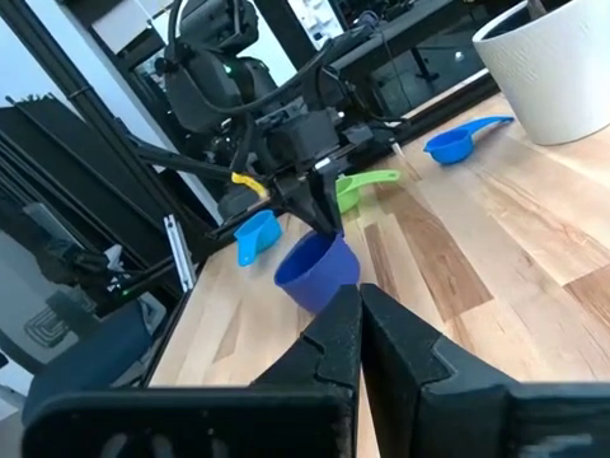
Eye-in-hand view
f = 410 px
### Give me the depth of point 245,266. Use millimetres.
665 mm

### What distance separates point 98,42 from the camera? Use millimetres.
3511 mm

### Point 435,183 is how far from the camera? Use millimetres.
535 mm

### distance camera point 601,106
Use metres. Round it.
0.41 m

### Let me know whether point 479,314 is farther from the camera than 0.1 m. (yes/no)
yes

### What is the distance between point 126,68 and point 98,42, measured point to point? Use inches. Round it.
11 in

